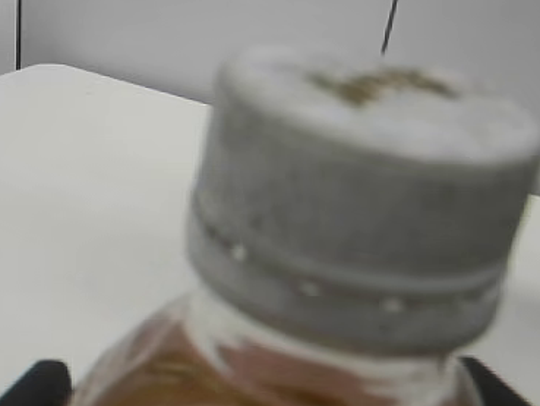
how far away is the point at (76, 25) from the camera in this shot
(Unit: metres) 0.759 metres.
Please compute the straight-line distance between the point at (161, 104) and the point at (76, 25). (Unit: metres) 0.156 metres.
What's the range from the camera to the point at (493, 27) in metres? 0.636 metres.
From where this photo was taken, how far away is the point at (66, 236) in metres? 0.443 metres.
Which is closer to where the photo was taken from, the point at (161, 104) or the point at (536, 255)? The point at (536, 255).
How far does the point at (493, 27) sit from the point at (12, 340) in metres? 0.484 metres.
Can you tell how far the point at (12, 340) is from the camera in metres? 0.345 metres.
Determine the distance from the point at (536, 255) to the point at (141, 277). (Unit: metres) 0.294 metres.
